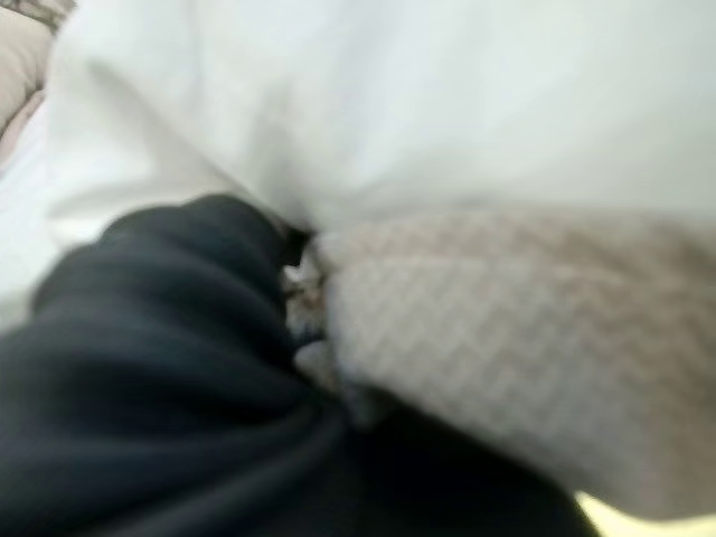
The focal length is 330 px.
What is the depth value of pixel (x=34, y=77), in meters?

Around 0.516 m.

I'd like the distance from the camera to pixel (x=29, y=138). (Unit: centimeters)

Around 41.3 cm.

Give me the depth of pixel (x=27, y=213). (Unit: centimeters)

Around 32.4 cm.

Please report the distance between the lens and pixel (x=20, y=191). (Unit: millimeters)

Around 347 mm.

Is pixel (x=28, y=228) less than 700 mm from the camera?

Yes.

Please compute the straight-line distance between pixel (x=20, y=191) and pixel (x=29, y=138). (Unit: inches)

Around 4.6 in.

